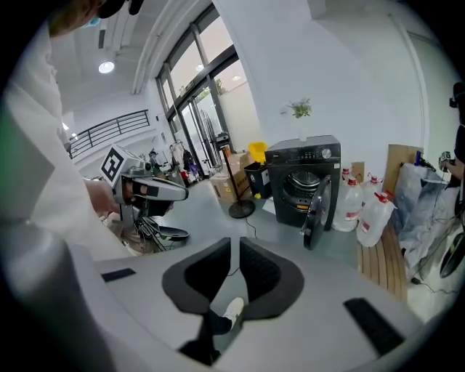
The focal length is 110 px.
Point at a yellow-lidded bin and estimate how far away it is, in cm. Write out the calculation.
Position in the image: (257, 149)
Edges: (255, 161), (258, 142)
Span in pixels = √((258 - 255)² + (161 - 142)²) = 19 px
Actual span ≈ 32.0 cm
Depth = focal length × actual span / span in pixels = 110 × 32.0 / 19 = 185.3 cm
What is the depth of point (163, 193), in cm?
18.1
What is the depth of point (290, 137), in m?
1.323
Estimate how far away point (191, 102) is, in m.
2.465
